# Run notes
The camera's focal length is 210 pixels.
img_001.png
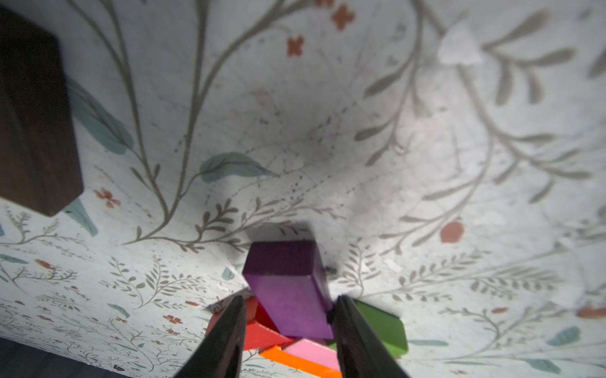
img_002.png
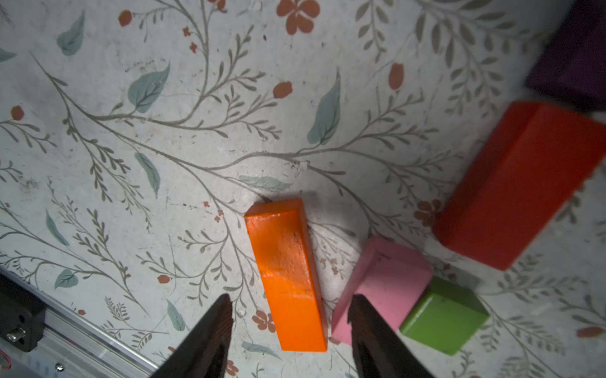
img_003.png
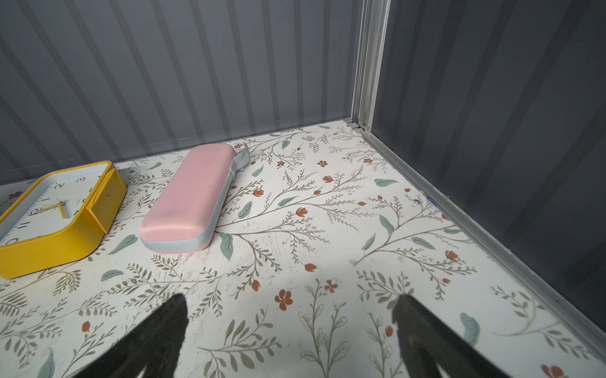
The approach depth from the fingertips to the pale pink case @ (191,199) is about 15.3 centimeters.
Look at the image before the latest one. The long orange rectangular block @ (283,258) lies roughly 2.2 centimeters from the fingertips.
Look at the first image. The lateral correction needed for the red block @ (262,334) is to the left.
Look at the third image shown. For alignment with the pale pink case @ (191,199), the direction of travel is left.
